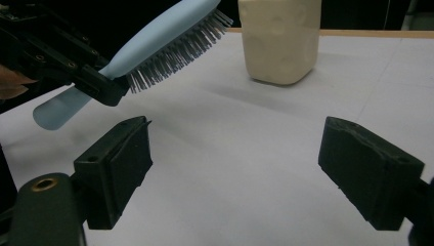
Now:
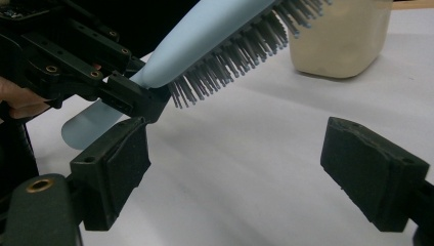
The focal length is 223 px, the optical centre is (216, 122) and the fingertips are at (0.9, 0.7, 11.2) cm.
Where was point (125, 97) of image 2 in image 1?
[94, 84]
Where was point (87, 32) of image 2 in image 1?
[65, 35]
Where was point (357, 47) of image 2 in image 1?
[293, 60]
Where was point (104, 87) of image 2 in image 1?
[78, 75]
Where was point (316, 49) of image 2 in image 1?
[263, 60]
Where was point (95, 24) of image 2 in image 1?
[72, 30]
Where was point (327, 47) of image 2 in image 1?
[271, 59]
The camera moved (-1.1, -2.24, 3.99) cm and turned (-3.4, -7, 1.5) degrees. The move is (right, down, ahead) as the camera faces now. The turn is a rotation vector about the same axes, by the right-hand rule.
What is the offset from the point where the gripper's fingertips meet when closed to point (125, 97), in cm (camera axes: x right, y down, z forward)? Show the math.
In image 1: (94, 84)
Lens distortion: small
With the camera's turn undone = (94, 84) rotated by (3.4, 7, -1.5) degrees = (125, 76)
Parallax in y = 76 - 97 = -21 px
Pixels from centre = 76 - 122 = -46 px
Depth = (focal length * move down - pixels from centre * move ahead) / parallax = (223 * (-2.24) - (-46) * 3.99) / (-21) = (-499.52 - (-183.54)) / (-21) = -315.98 / (-21) = 15.0 cm
Right of the camera = (x - centre x) * depth / focal length = (125 - 216) * 15.0 / 223 = -6.1 cm
Down from the camera = (y - centre y) * depth / focal length = (97 - 122) * 15.0 / 223 = -1.7 cm
From the fingertips = (right, down, depth) - fingertips = (-6.1, -1.7, 15.0) - (0.9, 0.7, 11.2) = (-7.0, -2.4, 3.8) cm
If I closed now, would that point be between the fingertips? no
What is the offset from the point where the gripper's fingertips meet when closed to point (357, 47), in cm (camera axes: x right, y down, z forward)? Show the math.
In image 1: (293, 60)
Lens distortion: small
With the camera's turn undone = (293, 60) rotated by (3.4, 7, -1.5) degrees = (325, 39)
Parallax in x = 325 - 357 = -32 px
Pixels from centre = 325 - 216 = 109 px
Depth = (focal length * move right - pixels from centre * move ahead) / parallax = (223 * (-1.1) - 109 * 3.99) / (-32) = (-245.3 - 434.91) / (-32) = -680.21 / (-32) = 21.3 cm
Right of the camera ≈ 13.7 cm
Down from the camera ≈ -7.2 cm
From the fingertips = (right, down, depth) - fingertips = (13.7, -7.2, 21.3) - (0.9, 0.7, 11.2) = (12.8, -7.9, 10.1) cm
If I closed now, would that point be between the fingertips? no
